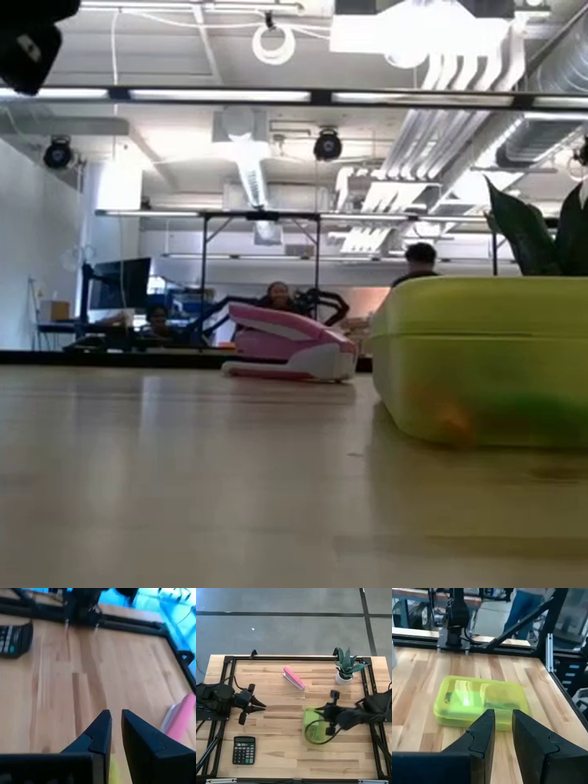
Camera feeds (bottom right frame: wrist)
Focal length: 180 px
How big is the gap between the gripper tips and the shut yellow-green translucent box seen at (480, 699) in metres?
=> 0.316
